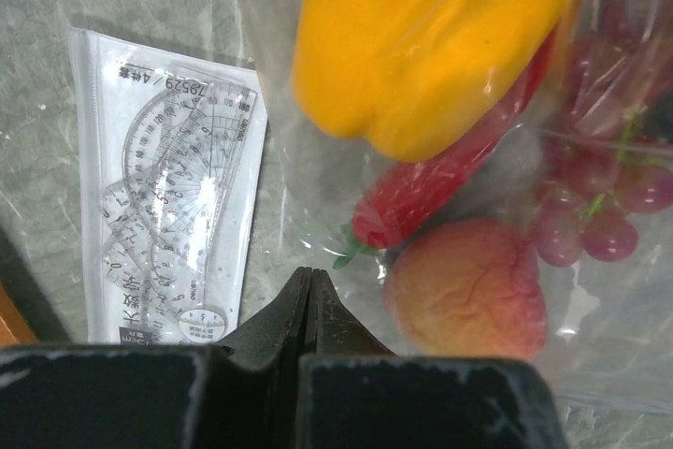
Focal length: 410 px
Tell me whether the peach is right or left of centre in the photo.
right
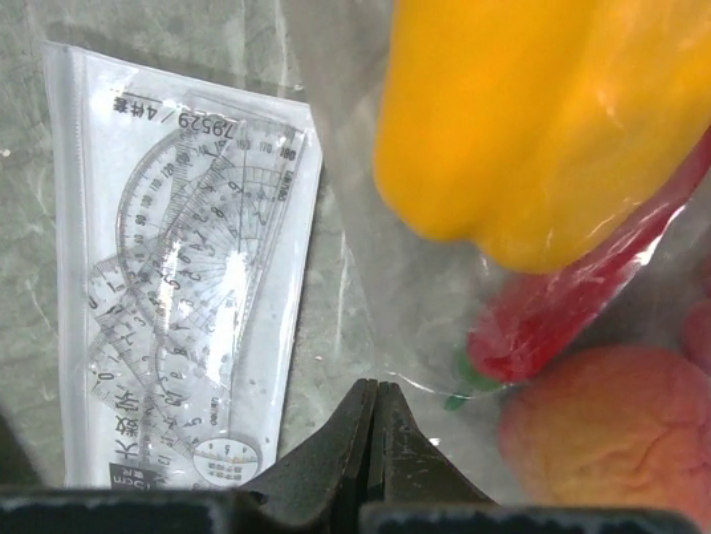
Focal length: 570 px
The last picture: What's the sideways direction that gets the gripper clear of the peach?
left
